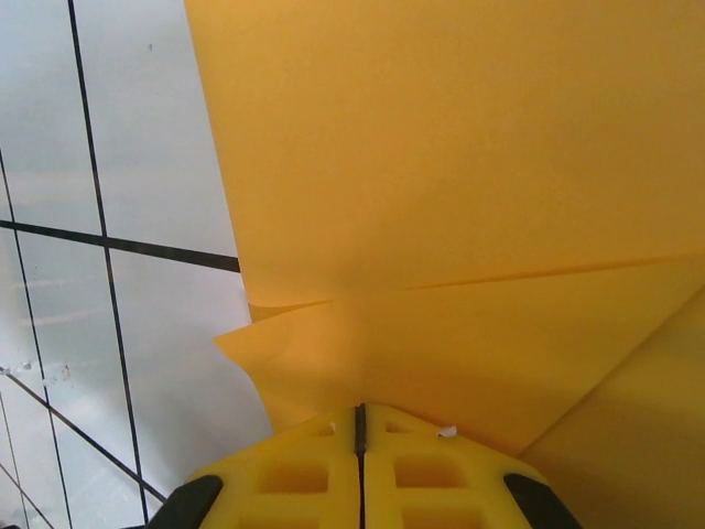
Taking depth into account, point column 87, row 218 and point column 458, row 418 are 152 mm apart.
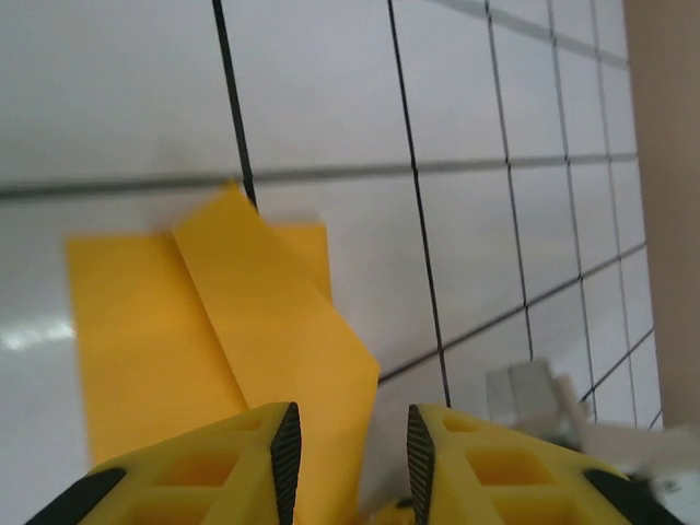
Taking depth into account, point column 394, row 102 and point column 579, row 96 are 250 mm apart.
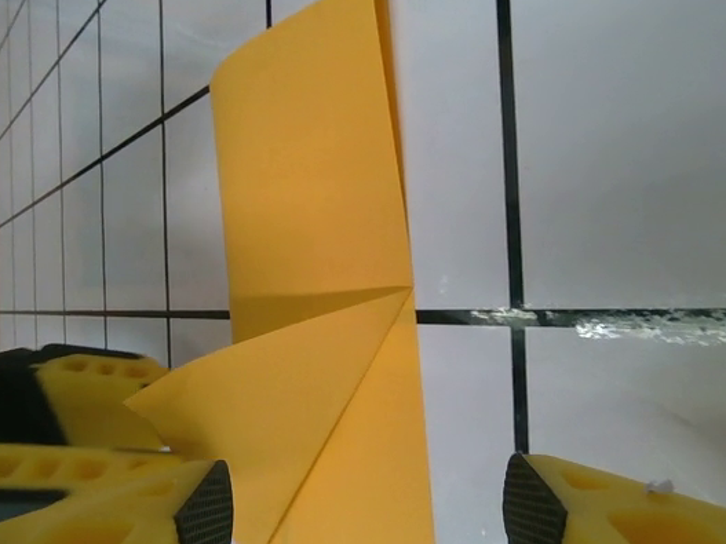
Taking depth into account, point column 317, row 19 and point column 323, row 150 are 44 mm apart.
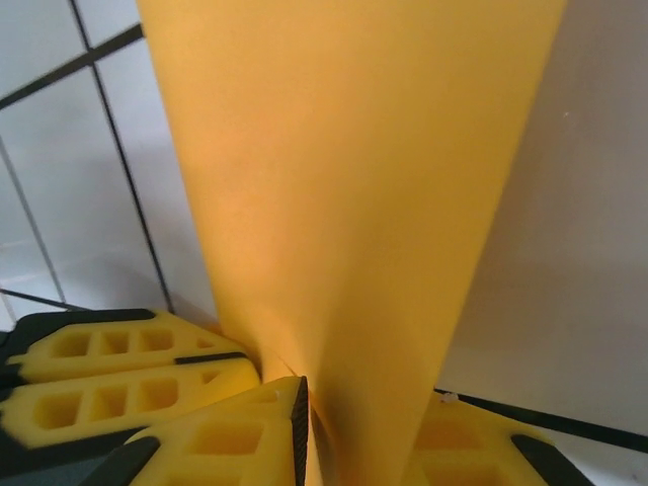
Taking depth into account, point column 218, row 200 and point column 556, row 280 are 83 mm apart.
